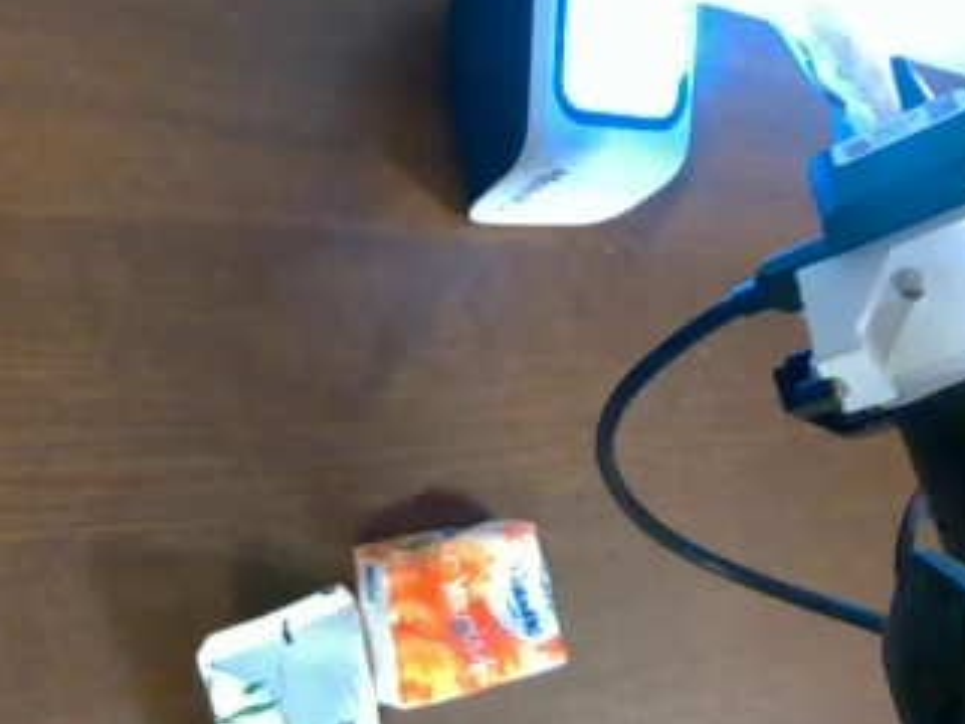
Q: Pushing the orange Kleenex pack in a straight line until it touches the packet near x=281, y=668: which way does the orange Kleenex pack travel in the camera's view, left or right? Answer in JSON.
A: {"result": "left"}
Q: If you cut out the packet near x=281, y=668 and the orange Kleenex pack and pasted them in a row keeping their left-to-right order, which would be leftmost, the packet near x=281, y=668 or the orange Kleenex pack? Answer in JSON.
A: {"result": "the packet"}
